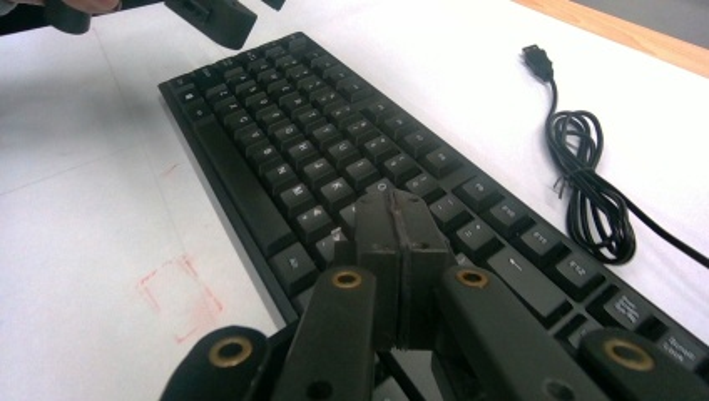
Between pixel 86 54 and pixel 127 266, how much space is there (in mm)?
256

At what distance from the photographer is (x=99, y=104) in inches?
11.11

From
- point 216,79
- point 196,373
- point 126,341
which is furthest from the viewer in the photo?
point 216,79

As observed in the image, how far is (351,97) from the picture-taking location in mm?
242

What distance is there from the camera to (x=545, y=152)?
0.235 m

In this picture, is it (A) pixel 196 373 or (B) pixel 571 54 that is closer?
(A) pixel 196 373

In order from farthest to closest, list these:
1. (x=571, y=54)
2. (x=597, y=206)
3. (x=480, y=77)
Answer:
1. (x=571, y=54)
2. (x=480, y=77)
3. (x=597, y=206)

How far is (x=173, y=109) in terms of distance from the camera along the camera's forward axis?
0.833 feet

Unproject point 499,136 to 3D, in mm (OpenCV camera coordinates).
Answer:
(99, -43, 246)

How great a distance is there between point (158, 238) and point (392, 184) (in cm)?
13.2

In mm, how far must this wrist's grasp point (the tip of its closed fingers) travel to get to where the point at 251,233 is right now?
91

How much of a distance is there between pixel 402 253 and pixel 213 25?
162 mm

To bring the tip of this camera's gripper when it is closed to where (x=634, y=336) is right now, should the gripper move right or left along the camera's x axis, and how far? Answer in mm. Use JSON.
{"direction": "right", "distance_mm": 35}

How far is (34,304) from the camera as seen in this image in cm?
17.6

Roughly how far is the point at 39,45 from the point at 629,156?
50.1 cm

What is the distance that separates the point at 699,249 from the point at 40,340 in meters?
0.324

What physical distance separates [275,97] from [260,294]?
13.8 centimetres

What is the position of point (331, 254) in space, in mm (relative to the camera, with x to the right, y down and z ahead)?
(-10, 25, 166)

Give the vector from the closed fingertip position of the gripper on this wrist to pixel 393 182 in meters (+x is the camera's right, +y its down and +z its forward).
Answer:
(0.012, -0.016, 0.082)

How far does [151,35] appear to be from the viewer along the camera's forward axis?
0.352 meters

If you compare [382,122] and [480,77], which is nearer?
[382,122]

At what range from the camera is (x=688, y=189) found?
0.697 feet

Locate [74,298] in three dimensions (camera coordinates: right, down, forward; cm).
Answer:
(-13.8, 4.9, 17.8)

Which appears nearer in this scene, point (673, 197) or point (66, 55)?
point (673, 197)

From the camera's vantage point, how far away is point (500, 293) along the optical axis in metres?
0.067

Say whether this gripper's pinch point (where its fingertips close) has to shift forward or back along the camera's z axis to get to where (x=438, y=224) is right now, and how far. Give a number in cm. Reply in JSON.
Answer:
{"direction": "forward", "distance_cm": 6.3}

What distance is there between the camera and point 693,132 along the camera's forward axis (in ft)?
0.803
